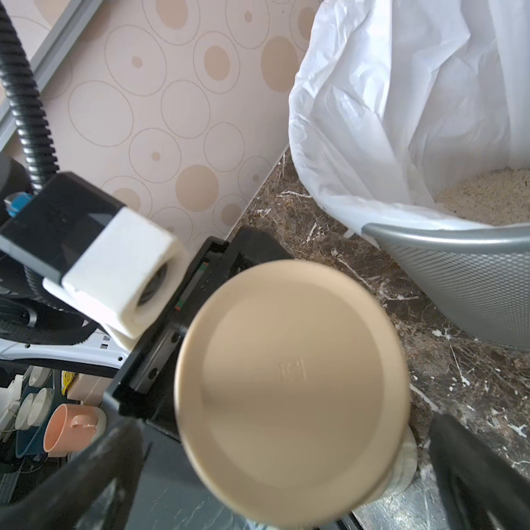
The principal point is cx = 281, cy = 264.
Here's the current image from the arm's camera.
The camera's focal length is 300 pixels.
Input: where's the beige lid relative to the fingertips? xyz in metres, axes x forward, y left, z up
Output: (0.004, -0.002, 0.010)
